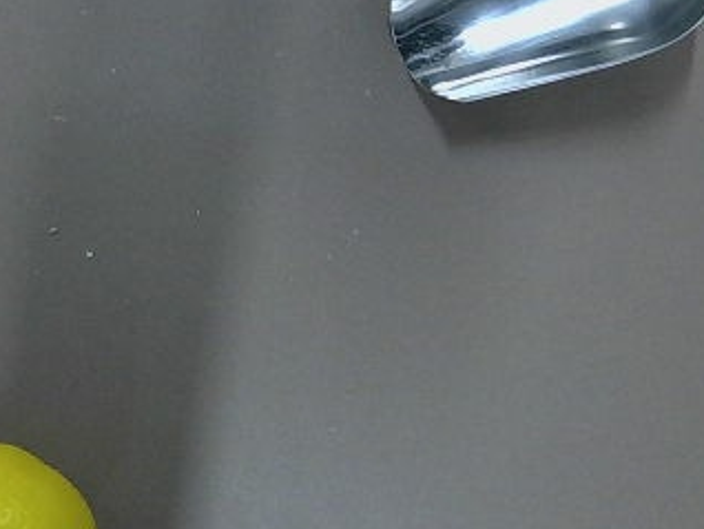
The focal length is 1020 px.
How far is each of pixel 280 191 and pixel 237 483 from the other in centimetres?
12.8

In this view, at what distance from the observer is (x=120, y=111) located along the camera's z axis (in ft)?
1.494

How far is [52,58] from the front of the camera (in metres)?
0.456

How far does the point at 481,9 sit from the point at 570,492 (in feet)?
0.698

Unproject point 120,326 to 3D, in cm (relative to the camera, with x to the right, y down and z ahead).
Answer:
(-10.2, 2.7, 45.4)

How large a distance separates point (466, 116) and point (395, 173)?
4.1 cm

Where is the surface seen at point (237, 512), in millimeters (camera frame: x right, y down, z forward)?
(-49, 106, 453)

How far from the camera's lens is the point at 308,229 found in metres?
0.455

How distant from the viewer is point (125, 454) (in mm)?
453

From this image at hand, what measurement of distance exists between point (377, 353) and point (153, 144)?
0.446ft

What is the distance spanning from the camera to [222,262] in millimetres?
454

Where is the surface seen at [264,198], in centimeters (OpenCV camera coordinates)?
(-3.9, -3.0, 45.5)

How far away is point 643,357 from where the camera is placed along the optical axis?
1.492ft

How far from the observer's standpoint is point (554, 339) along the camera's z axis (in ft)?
1.492

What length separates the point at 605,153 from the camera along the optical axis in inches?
17.96

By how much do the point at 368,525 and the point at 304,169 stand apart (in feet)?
0.515

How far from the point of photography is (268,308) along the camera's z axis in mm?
454

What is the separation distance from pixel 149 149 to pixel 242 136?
0.042 metres
